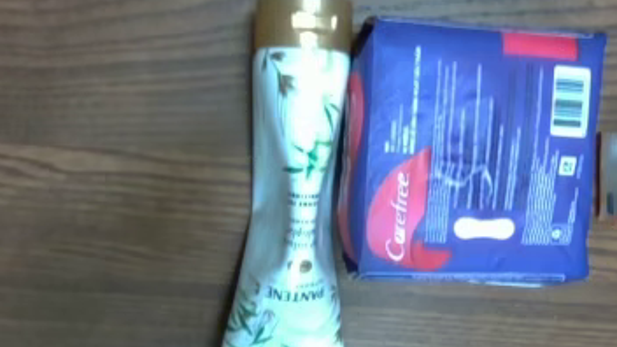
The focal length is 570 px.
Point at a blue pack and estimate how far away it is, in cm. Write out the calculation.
Position in the image: (467, 165)
Opposite edges: (460, 279), (479, 28)
Size in the image = √((479 - 460)² + (279 - 28)²) = 252 px
Actual size ≈ 11.9 cm
Depth = focal length × actual size / size in the image = 570 × 11.9 / 252 = 26.9 cm
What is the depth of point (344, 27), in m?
0.269
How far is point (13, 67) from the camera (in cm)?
29.6
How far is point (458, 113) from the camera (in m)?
0.263
